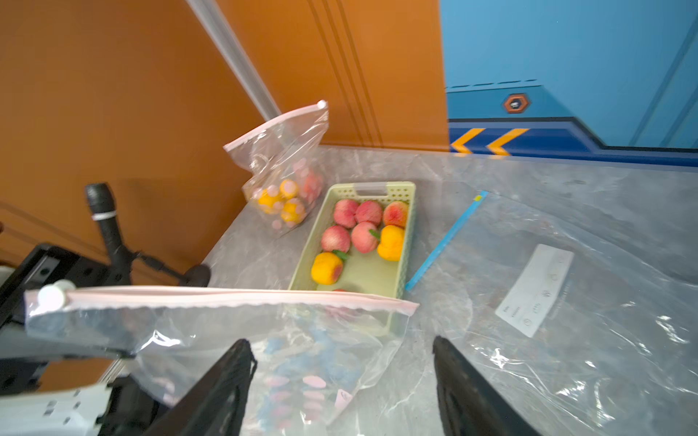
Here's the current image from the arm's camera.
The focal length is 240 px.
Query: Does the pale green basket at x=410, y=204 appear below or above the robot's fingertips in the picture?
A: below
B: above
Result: B: above
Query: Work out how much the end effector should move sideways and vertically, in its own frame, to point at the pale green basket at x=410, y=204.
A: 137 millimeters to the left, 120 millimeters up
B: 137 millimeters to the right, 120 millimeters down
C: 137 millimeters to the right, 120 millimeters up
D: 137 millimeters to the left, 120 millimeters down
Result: B: 137 millimeters to the right, 120 millimeters down
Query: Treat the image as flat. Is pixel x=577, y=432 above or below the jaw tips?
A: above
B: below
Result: B: below
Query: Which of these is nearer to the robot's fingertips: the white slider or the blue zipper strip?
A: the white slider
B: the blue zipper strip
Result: A: the white slider
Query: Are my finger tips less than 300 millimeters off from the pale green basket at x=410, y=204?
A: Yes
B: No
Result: B: No
